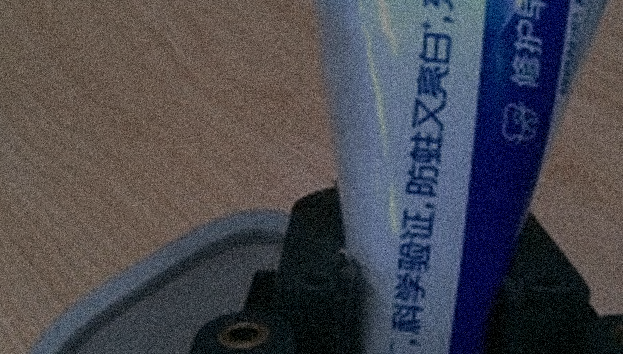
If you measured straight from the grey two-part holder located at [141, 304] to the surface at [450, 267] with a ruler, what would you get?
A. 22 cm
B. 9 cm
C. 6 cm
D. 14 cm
B

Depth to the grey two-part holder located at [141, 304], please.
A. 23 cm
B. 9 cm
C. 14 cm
C

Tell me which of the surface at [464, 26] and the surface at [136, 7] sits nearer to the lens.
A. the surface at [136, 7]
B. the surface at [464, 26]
B

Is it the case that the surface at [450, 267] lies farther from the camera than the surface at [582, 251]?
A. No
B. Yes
A

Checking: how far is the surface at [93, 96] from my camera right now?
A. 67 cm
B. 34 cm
B

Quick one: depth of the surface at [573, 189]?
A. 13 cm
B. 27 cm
B

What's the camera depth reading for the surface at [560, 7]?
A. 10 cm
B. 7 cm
B

